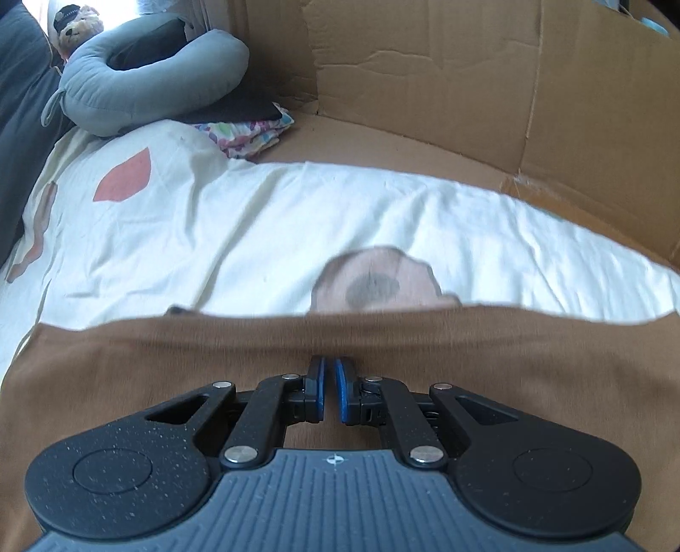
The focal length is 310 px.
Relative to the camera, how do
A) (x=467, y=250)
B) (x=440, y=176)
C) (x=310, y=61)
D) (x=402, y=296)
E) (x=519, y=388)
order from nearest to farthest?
(x=519, y=388) → (x=402, y=296) → (x=467, y=250) → (x=440, y=176) → (x=310, y=61)

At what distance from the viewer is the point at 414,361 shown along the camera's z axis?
0.469 feet

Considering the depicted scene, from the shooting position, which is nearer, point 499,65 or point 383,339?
point 383,339

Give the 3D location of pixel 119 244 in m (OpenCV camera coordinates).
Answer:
(-0.175, -0.032, 0.209)

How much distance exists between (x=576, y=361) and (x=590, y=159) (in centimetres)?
23.1

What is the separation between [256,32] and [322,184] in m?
0.300

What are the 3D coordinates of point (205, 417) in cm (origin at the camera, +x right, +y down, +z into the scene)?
(-2.9, 3.0, 6.1)

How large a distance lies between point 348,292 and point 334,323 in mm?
31

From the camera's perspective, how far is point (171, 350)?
0.161 m

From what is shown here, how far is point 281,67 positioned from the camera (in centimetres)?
37.3

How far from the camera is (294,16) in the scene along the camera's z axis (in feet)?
0.940

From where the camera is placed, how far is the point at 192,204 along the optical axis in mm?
245

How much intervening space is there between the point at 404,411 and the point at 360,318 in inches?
3.59

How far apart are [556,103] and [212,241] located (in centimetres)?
33.9

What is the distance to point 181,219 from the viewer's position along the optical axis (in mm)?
233

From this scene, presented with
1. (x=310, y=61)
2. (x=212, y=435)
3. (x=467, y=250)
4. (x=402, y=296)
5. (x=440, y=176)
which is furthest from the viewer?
(x=310, y=61)

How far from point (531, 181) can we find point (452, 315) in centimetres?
24.2

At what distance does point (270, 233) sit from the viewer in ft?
0.752

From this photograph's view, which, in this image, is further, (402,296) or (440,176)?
(440,176)

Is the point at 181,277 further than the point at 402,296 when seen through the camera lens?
Yes

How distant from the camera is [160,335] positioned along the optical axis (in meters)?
0.166

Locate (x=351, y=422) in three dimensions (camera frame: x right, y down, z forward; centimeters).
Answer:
(0.5, 4.1, 8.7)

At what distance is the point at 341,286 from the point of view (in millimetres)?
189
